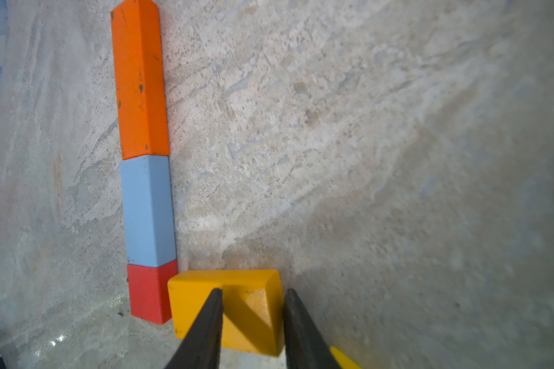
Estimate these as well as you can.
Question: Determine whether the gripper is lined up with the squat amber block seen at (195, 295) to a tolerance of 1.2cm. Reply YES or NO.
Answer: NO

Question: Looking down the gripper's axis, how far ahead of the tips is the squat amber block seen at (195, 295) in cm?
Answer: roughly 0.6cm

